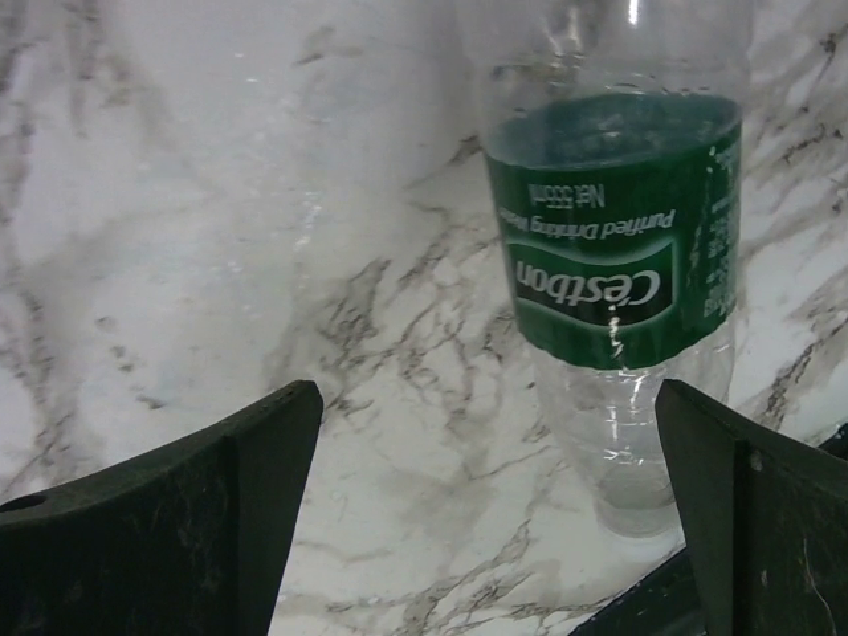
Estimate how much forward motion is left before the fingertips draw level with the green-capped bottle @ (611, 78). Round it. 0.08 m.
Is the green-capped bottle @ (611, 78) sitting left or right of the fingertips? Right.
